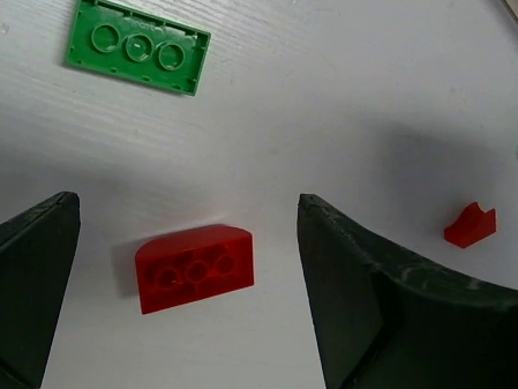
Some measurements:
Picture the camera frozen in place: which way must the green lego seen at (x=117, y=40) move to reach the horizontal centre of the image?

right

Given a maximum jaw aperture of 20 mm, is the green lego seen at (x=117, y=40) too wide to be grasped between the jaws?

Yes.

